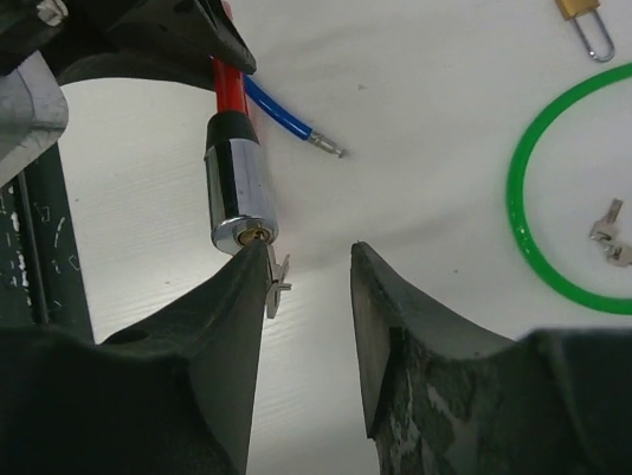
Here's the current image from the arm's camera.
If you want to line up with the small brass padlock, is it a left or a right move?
Right.
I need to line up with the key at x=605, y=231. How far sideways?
23.7 centimeters right.
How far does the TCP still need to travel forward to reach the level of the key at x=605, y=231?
~13.5 centimeters.
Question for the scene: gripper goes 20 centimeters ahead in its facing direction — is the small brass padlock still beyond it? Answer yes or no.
Yes.
